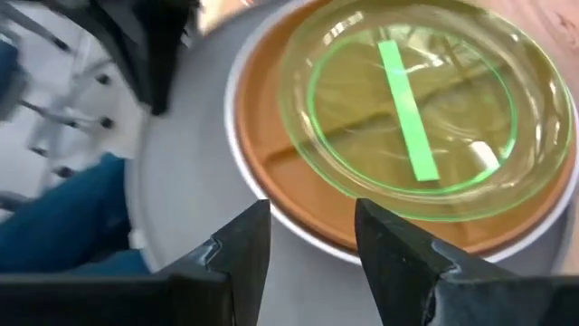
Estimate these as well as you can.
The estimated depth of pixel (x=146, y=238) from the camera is 17.0 cm.
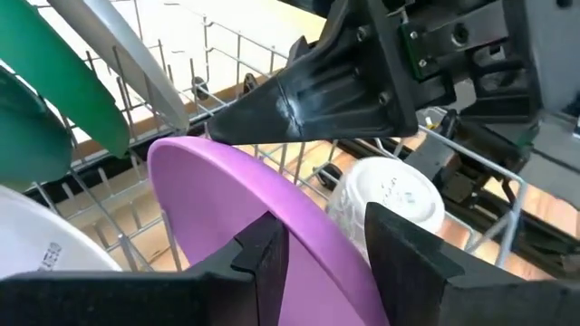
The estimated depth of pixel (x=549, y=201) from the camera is 44.3 cm.
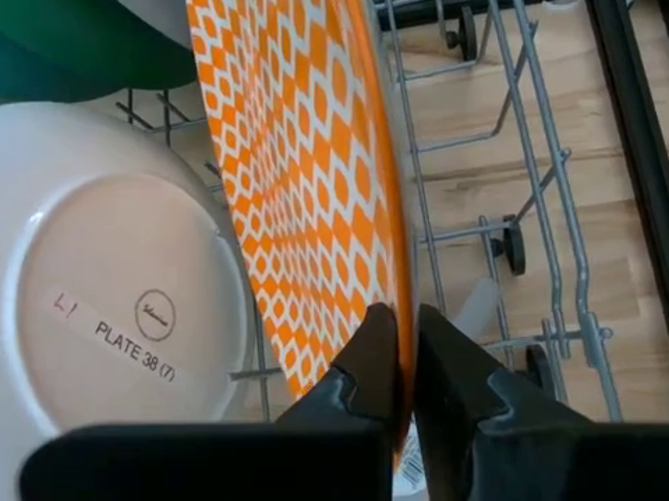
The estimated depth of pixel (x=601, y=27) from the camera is 34.1 cm.
